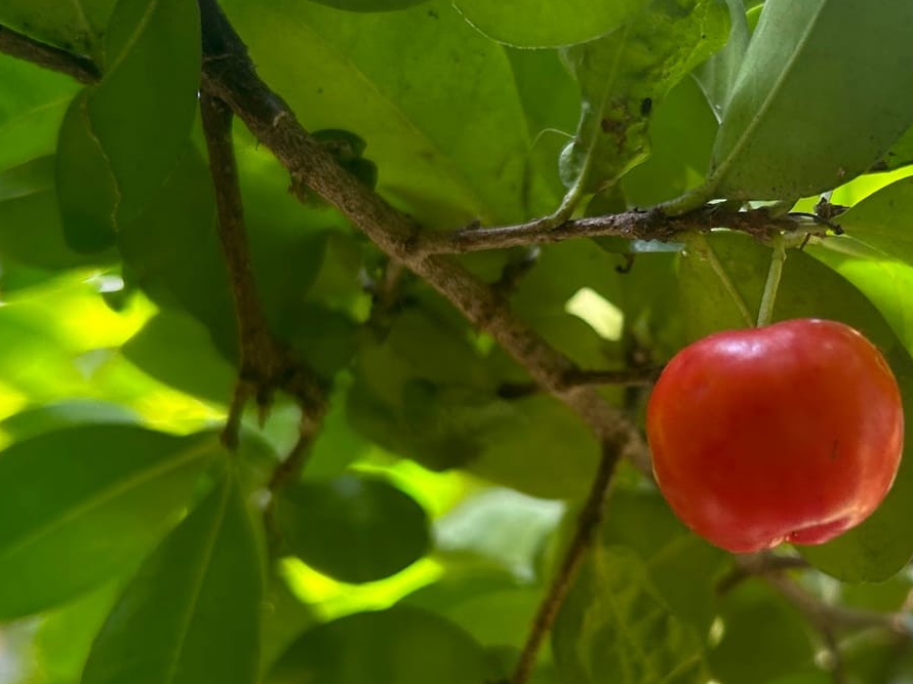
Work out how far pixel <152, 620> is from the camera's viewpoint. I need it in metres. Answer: Seen from the camera, pixel <152, 620> lies at a depth of 0.181 m.
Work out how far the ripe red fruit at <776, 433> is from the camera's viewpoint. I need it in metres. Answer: Seen from the camera, the ripe red fruit at <776, 433> lies at a depth of 0.142 m.
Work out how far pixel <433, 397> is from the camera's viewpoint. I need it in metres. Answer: Seen from the camera, pixel <433, 397> lies at a depth of 0.194 m.
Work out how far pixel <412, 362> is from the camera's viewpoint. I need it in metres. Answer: Seen from the camera, pixel <412, 362> lies at a depth of 0.196 m.
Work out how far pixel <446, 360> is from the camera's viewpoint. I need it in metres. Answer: Seen from the camera, pixel <446, 360> lies at a depth of 0.196 m.
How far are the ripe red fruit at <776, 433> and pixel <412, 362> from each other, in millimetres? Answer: In the real scene, the ripe red fruit at <776, 433> and pixel <412, 362> are separated by 65 mm, point to point.
